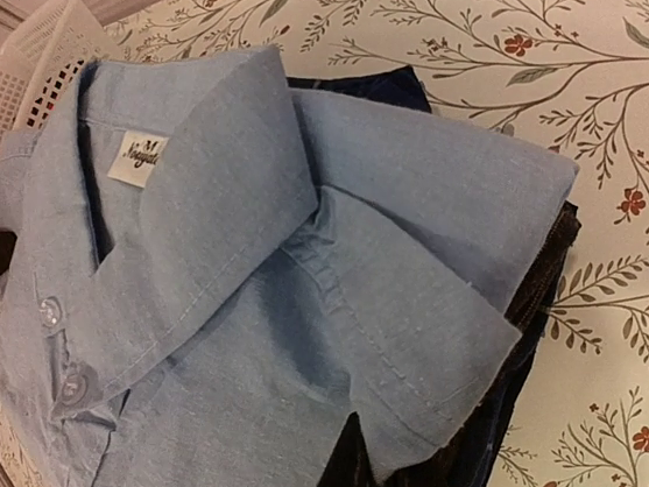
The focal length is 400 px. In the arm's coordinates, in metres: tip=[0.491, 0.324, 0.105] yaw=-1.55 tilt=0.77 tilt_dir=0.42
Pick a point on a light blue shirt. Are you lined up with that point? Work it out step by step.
Light blue shirt: at (319, 256)
Going straight down, the gripper lands at: (448, 377)
Gap right in the image: about -0.009 m
Gap up in the image: about 0.043 m
Image right, in the arm's axes = (cos(yaw), sin(yaw)) = (cos(-1.55), sin(-1.55)) = (0.021, -1.000)
Image up, in the arm's axes = (-sin(yaw), cos(yaw)) = (1.000, 0.021)
Move = gap right * image right + gap up * image up = -0.009 * (0.021, -1.000) + 0.043 * (1.000, 0.021) = (0.043, 0.010) m
Goal = tip + move = (0.491, 0.324) + (0.043, 0.010) = (0.534, 0.334) m
Distance to move = sqrt(0.043^2 + 0.010^2) = 0.044 m
Lined up (within 0.02 m)? 0.044 >= 0.02, so no
